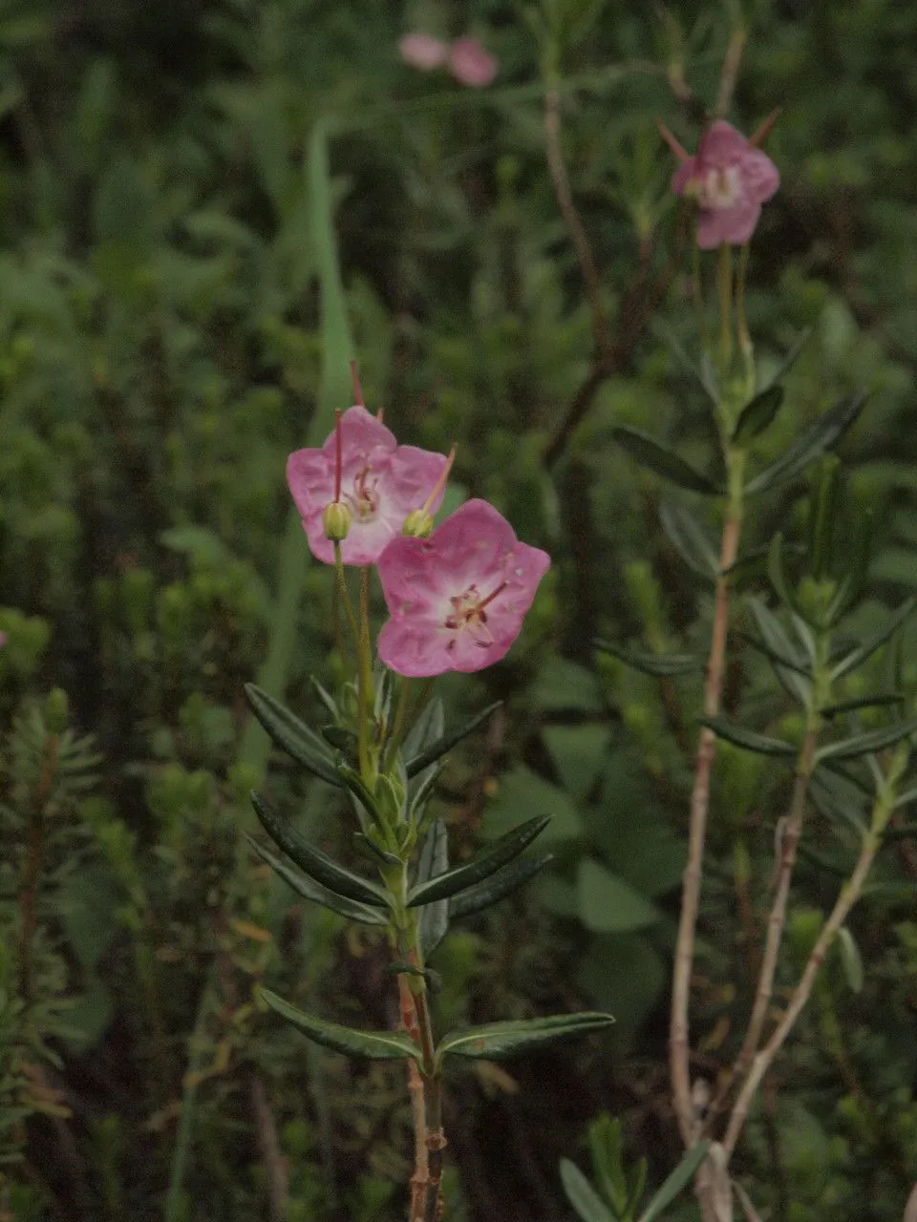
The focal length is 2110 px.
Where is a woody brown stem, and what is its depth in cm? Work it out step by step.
Location: (698, 829)
Edges: (684, 1142), (737, 462)
Apparent span = √((737 − 684)² + (1142 − 462)²) = 682 px
Physical span ≈ 10.6 cm
Distance from the camera = focal length × physical span / apparent span = 2110 × 10.6 / 682 = 32.8 cm
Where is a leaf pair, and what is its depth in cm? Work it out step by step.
Location: (451, 1042)
Edges: (266, 1000), (607, 1025)
Apparent span = √((607 − 266)² + (1025 − 1000)²) = 342 px
Physical span ≈ 4.4 cm
Distance from the camera = focal length × physical span / apparent span = 2110 × 4.4 / 342 = 27.1 cm
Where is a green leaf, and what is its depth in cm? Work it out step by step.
Location: (519, 1035)
Edges: (437, 1050), (612, 1018)
Apparent span = √((612 − 437)² + (1050 − 1018)²) = 178 px
Physical span ≈ 2.3 cm
Distance from the camera = focal length × physical span / apparent span = 2110 × 2.3 / 178 = 27.3 cm
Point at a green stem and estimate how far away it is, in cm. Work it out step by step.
Location: (365, 684)
Edges: (362, 568), (370, 790)
Apparent span = √((370 − 362)² + (790 − 568)²) = 222 px
Physical span ≈ 2.7 cm
Distance from the camera = focal length × physical span / apparent span = 2110 × 2.7 / 222 = 25.7 cm
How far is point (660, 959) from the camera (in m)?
0.405
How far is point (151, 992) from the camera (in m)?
0.362
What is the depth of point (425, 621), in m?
0.268
